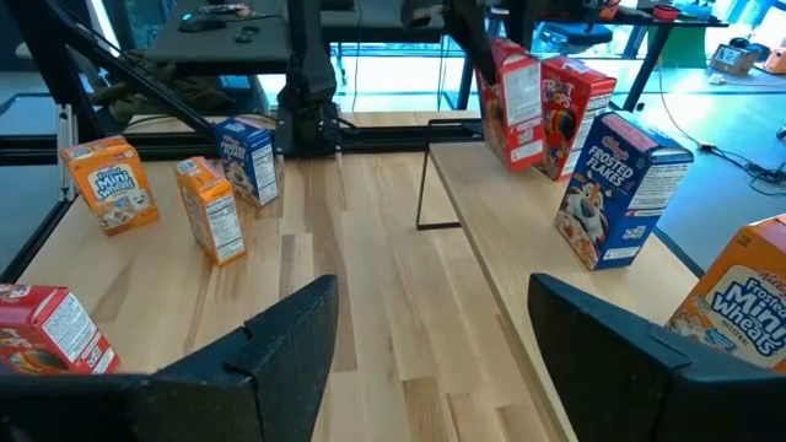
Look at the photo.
Measured from the camera, the orange box at pixel [205, 188] is 18.3 inches away.
Edge to edge, the blue cereal box at pixel [634, 161] spans 3.1 inches.
Taking its longest dimension, the orange box at pixel [205, 188] measures about 5.5 inches.
The longest visible dimension of the blue cereal box at pixel [634, 161] is 5.0 inches.
The vector from the blue cereal box at pixel [634, 161] to the orange box at pixel [205, 188] has a length of 17.3 inches.
